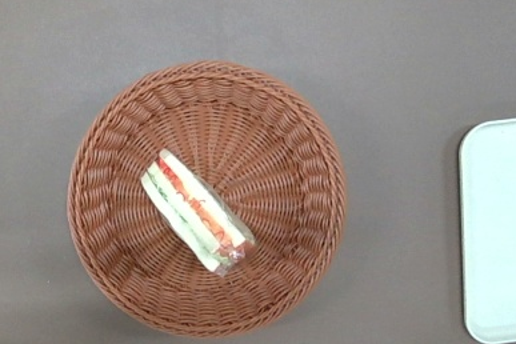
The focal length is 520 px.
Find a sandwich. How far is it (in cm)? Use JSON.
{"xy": [198, 212], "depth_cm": 50.2}
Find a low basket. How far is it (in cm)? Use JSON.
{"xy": [106, 255], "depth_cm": 57.7}
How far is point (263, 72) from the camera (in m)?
0.521
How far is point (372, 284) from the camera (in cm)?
61.6
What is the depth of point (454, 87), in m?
0.578
